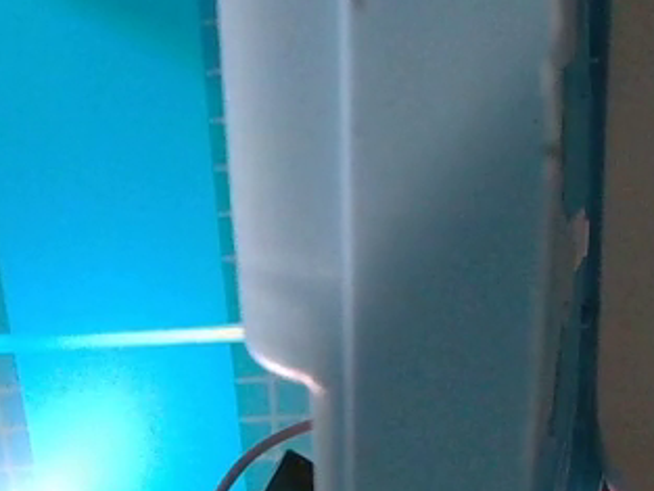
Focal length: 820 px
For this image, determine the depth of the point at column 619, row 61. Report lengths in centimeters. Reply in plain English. From where the picture was taken, the point at column 619, row 61 is about 32.7 cm away.
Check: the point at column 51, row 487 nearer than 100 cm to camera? yep
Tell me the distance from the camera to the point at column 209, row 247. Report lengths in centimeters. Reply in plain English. Looking through the camera, the point at column 209, row 247 is about 69.4 cm away.
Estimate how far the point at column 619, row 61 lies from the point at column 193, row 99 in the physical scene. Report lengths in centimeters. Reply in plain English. The estimated distance from the point at column 619, row 61 to the point at column 193, row 99 is 41.5 cm.
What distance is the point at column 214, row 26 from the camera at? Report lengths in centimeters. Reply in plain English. The estimated depth of the point at column 214, row 26 from the camera is 66.4 cm.
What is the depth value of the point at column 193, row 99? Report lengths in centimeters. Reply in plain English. The point at column 193, row 99 appears at a camera distance of 67.6 cm.
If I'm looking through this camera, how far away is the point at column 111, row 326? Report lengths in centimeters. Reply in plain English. The point at column 111, row 326 lies at roughly 71.2 cm from the camera.
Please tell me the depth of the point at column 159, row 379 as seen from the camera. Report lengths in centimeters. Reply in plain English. The scene depth at the point at column 159, row 379 is 71.7 cm.
